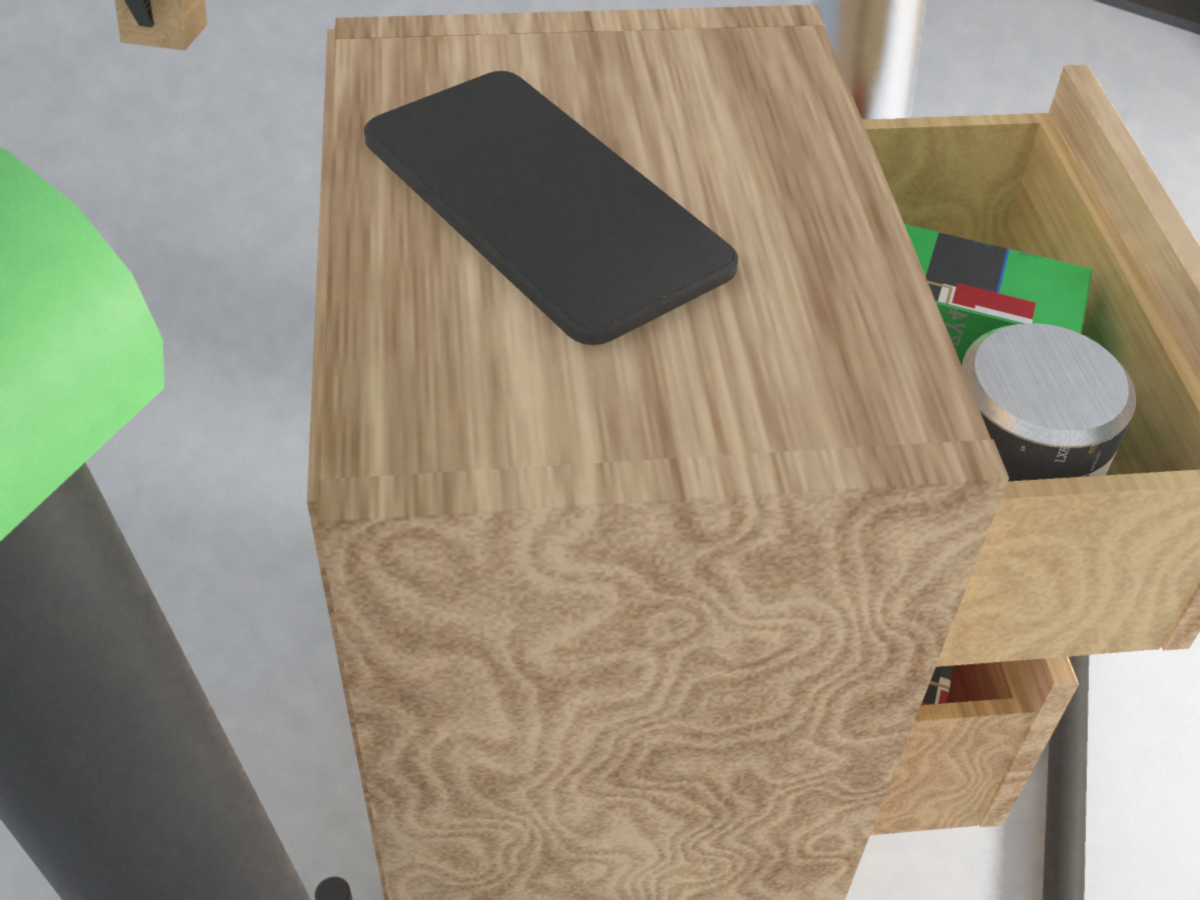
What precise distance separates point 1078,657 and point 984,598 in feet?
1.475

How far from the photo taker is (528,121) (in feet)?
1.831

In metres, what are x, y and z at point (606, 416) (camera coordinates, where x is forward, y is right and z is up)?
(0.460, 0.002, 0.011)

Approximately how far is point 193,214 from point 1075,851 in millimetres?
928

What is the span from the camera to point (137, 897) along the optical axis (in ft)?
1.418

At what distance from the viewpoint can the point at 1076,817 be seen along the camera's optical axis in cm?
87.1

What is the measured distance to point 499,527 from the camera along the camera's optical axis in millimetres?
438

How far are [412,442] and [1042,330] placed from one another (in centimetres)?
25.7

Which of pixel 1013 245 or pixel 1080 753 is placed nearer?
pixel 1013 245

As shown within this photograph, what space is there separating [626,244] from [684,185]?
5.4 cm

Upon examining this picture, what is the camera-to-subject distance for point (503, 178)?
532 millimetres

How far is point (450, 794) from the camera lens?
563 millimetres

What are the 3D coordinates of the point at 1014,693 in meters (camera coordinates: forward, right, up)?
(0.628, 0.190, -0.111)

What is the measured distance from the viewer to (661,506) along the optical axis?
0.439 m

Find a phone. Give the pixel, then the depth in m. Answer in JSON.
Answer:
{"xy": [551, 206], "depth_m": 0.522}

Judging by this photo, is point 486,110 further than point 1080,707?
No

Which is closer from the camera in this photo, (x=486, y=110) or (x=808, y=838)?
(x=486, y=110)

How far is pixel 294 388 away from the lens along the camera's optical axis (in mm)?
1136
